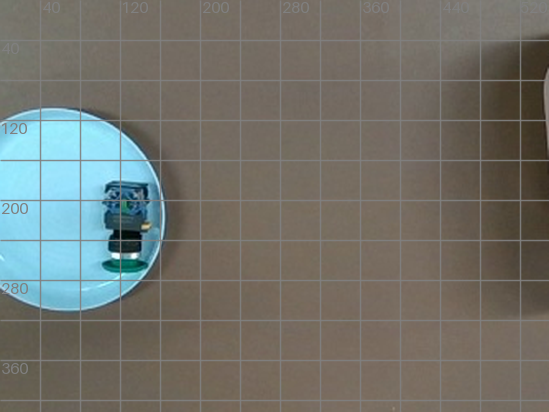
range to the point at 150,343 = 61.4 centimeters.
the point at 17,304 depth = 60.8 centimeters.
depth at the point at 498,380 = 61.8 centimeters.
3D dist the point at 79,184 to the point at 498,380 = 44.1 centimeters.
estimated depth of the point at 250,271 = 59.8 centimeters.
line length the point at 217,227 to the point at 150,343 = 13.4 centimeters.
